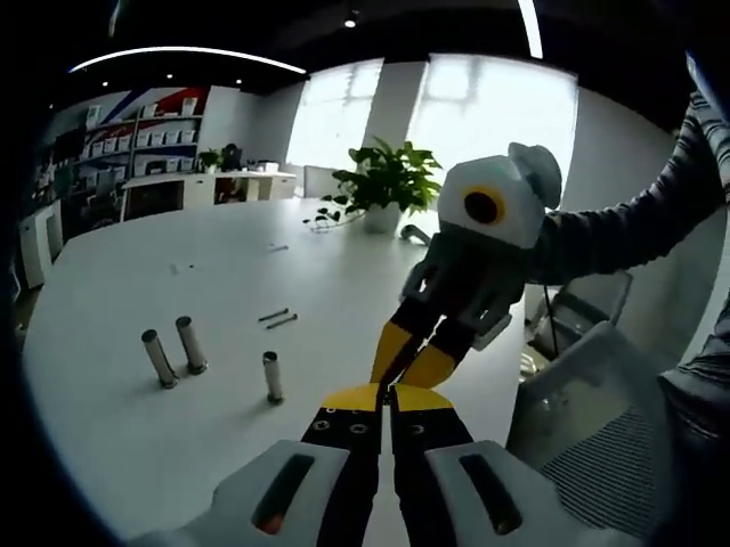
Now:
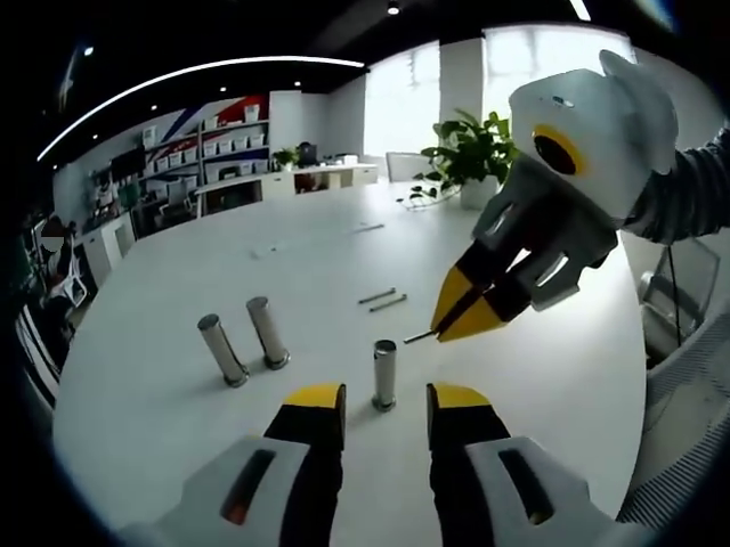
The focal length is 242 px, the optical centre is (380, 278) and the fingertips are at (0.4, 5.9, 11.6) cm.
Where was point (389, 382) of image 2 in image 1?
[276, 382]
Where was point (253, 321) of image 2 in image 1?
[180, 336]
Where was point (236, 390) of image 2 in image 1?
[168, 391]
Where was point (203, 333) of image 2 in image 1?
[146, 344]
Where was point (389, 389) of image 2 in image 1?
[277, 387]
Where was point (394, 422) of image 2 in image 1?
[284, 413]
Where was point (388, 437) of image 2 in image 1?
[282, 425]
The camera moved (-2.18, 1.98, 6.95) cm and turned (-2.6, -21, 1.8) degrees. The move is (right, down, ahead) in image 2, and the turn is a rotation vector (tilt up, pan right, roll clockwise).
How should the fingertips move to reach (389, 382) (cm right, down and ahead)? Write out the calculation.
Match in image 1: (276, 382)
Lens distortion: too large to triangulate
Depth by eye ≈ 14.7 cm
Right of the camera ≈ 0.6 cm
Down from the camera ≈ 6.7 cm
From the fingertips = (right, down, depth) - fingertips = (0.6, 6.7, 14.7) - (0.4, 5.9, 11.6) = (0.2, 0.8, 3.1) cm
Between the fingers? no
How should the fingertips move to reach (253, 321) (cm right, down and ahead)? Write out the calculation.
Match in image 1: (180, 336)
Lens distortion: too large to triangulate
Depth by eye ≈ 16.8 cm
Right of the camera ≈ -9.8 cm
Down from the camera ≈ 3.4 cm
From the fingertips = (right, down, depth) - fingertips = (-9.8, 3.4, 16.8) - (0.4, 5.9, 11.6) = (-10.2, -2.5, 5.2) cm
Between the fingers? no
